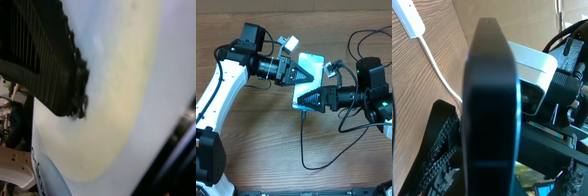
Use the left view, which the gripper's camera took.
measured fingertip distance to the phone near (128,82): 65 mm
